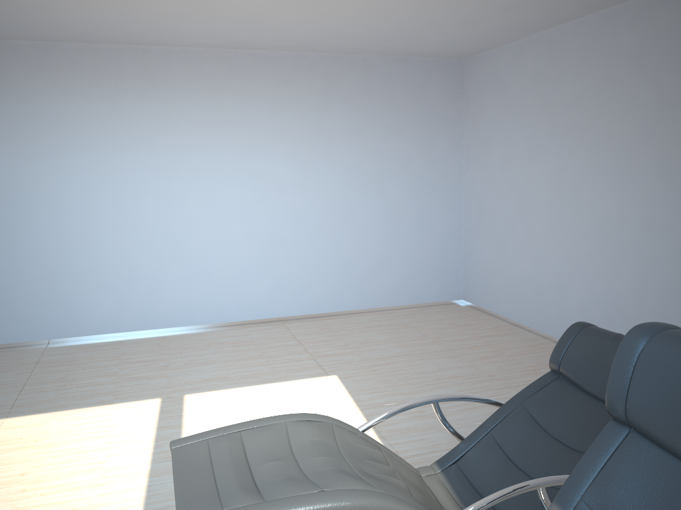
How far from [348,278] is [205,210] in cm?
181

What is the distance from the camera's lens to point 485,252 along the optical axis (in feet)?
22.2

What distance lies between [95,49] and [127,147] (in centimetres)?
96

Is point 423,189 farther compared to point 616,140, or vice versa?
point 423,189

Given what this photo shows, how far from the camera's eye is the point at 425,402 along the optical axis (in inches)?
104

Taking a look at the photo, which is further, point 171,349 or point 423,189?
point 423,189

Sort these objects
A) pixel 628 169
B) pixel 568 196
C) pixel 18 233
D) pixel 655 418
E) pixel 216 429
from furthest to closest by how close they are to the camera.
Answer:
1. pixel 18 233
2. pixel 568 196
3. pixel 628 169
4. pixel 216 429
5. pixel 655 418

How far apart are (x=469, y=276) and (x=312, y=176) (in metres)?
2.27

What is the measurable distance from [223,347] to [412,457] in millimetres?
2725

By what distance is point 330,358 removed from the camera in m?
5.32

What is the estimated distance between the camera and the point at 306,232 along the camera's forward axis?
6.62 meters

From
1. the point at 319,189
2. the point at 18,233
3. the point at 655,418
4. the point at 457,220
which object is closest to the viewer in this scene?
the point at 655,418

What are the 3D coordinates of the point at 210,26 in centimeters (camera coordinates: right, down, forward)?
(-113, -199, 513)

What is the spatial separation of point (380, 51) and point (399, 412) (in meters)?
4.76

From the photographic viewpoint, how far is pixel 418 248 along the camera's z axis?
707 cm

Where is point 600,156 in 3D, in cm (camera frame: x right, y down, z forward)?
(218, -83, 495)

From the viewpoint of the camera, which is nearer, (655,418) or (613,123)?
(655,418)

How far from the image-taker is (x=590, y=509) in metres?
1.55

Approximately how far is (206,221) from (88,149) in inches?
53.0

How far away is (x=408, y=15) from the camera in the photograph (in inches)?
192

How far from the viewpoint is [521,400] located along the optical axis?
269cm

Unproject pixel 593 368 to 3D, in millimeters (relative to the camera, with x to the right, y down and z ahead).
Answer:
(1104, 498, 2573)

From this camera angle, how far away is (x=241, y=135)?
625 centimetres
